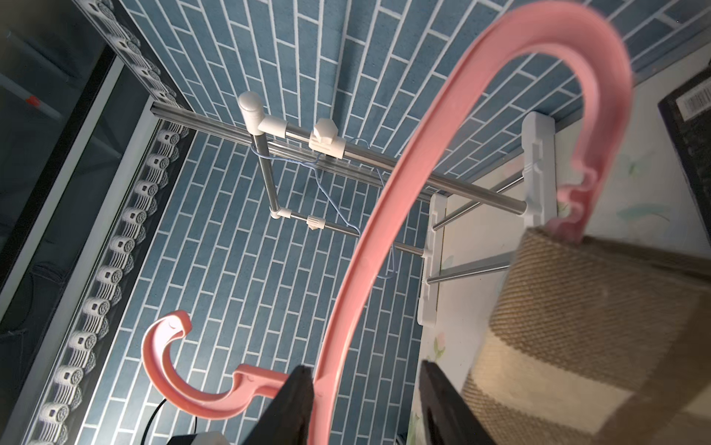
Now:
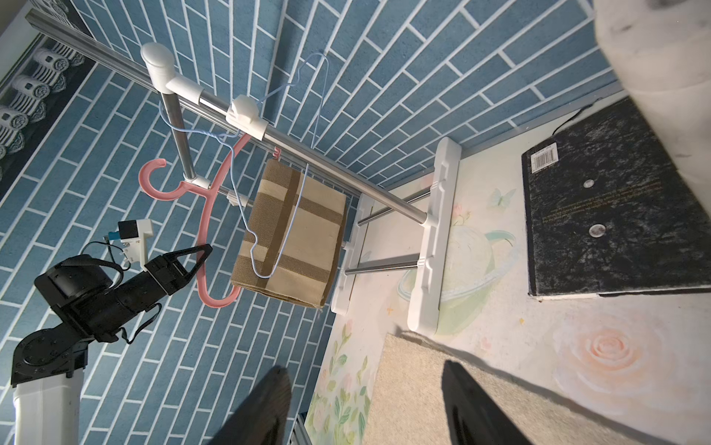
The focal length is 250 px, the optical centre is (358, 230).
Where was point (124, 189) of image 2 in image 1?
[225, 230]
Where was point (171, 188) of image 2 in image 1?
[260, 222]
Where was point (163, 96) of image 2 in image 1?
[255, 138]
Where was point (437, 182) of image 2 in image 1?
[531, 164]
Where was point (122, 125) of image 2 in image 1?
[219, 176]
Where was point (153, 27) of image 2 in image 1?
[235, 87]
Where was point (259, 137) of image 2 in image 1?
[339, 155]
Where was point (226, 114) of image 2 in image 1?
[308, 140]
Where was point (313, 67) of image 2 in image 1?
[375, 79]
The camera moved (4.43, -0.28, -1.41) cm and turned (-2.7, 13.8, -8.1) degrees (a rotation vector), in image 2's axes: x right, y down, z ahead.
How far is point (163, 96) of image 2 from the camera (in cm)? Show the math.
In image 1: (255, 138)
Lens distortion: small, but non-square pixels can throw off triangulation
Estimated depth ≈ 33.4 cm
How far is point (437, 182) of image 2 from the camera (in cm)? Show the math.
In image 1: (531, 164)
Lens distortion: small
Without the rotation = (531, 164) rotated by (2.7, -13.8, 8.1) degrees = (462, 179)
Shift in x = 462 - 437 = 25 px
Pixels from centre = 462 - 358 = 104 px
Depth = (focal length × move right - pixels from centre × move ahead) / shift = (250 × 4.43 - 104 × (-1.41)) / 25 = (1107.5 - (-146.64)) / 25 = 1254.14 / 25 = 50.2 cm
